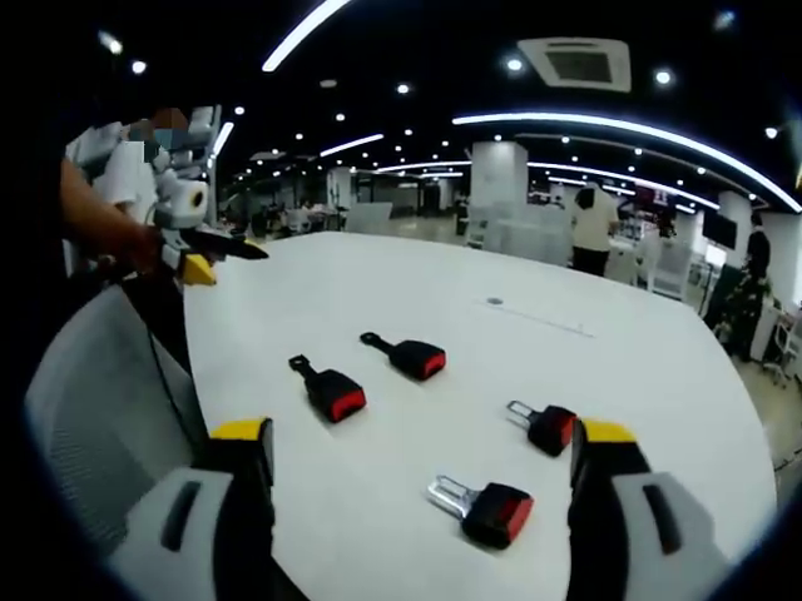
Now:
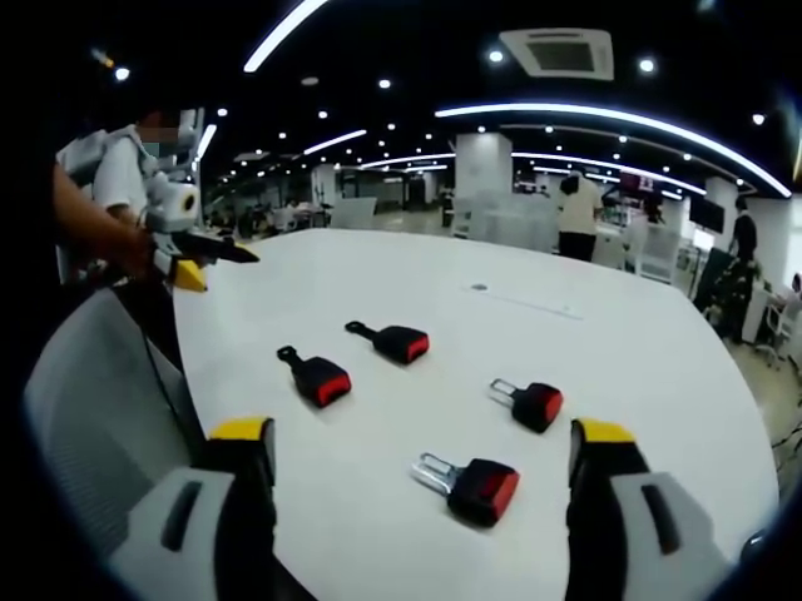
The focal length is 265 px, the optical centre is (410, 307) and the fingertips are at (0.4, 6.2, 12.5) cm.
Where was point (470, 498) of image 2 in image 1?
[485, 523]
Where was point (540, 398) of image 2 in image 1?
[556, 422]
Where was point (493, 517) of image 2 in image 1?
[506, 541]
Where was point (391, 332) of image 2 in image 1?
[407, 346]
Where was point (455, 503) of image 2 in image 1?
[469, 527]
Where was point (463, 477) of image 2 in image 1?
[478, 501]
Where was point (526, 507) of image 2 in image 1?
[539, 532]
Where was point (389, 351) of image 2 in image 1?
[404, 366]
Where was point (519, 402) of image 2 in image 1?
[535, 425]
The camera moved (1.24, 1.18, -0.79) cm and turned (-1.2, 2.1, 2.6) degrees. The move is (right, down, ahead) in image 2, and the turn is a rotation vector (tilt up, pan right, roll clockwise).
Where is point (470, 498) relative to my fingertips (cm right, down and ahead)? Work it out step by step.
Same point in image 1: (485, 523)
Lens distortion: too large to triangulate
Depth by eye ≈ 15.3 cm
Right of the camera ≈ 4.4 cm
Down from the camera ≈ 14.1 cm
Offset = (right, down, depth) - fingertips = (4.4, 14.1, 15.3) - (0.4, 6.2, 12.5) = (4.0, 7.9, 2.8) cm
Between the fingers? no
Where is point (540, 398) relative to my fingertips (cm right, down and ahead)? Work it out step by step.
Same point in image 1: (556, 422)
Lens distortion: too large to triangulate
Depth by eye ≈ 24.0 cm
Right of the camera ≈ 13.5 cm
Down from the camera ≈ 9.5 cm
Offset = (right, down, depth) - fingertips = (13.5, 9.5, 24.0) - (0.4, 6.2, 12.5) = (13.1, 3.3, 11.5) cm
Between the fingers? no
